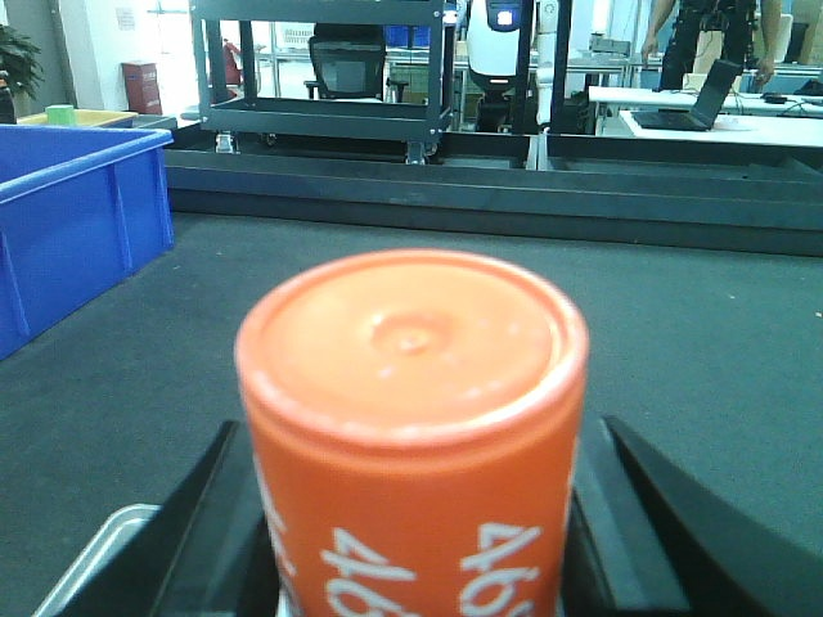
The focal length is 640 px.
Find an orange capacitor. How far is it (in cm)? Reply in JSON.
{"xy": [412, 411], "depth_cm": 7.2}
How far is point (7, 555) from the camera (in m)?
0.433
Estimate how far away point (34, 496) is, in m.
0.483
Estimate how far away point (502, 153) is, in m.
1.845
